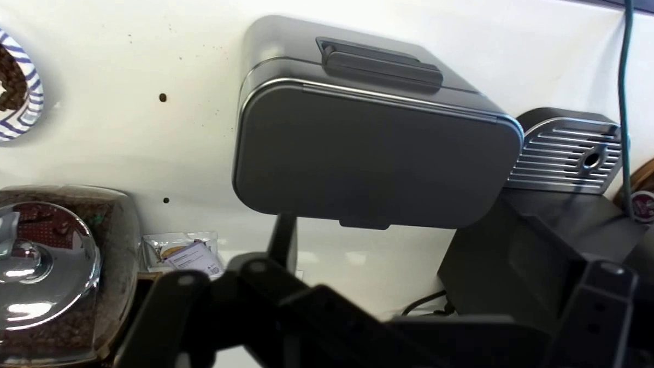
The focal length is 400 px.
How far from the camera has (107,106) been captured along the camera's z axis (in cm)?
48.4

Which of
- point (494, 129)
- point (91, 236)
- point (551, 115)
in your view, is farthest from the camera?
point (551, 115)

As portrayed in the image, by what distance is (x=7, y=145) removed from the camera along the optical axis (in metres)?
0.49

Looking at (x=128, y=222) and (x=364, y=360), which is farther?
(x=128, y=222)

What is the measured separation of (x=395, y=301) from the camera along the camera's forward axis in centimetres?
77.9

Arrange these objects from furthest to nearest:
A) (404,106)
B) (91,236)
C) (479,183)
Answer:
(91,236), (479,183), (404,106)

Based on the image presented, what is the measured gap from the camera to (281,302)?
9.5cm

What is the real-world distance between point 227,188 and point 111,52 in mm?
220

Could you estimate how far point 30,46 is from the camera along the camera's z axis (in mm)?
435

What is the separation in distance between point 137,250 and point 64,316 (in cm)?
12.1

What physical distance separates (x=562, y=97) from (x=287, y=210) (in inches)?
18.19

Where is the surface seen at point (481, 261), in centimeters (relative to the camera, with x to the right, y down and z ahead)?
(23.6, 11.9, 61.1)

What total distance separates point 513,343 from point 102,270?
46.8 centimetres

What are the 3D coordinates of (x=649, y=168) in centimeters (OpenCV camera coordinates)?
(52.7, -2.6, 65.5)

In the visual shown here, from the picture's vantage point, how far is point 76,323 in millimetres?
443

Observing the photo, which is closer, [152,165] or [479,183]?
[479,183]

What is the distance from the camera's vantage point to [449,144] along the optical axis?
1.078 ft

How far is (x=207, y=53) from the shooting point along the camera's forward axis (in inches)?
18.41

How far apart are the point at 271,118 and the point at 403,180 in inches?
4.89

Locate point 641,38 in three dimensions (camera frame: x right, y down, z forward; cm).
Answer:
(42.1, -19.5, 53.8)

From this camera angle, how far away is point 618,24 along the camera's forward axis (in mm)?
523

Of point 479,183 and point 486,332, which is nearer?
point 486,332

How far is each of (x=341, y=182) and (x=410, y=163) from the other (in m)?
0.06
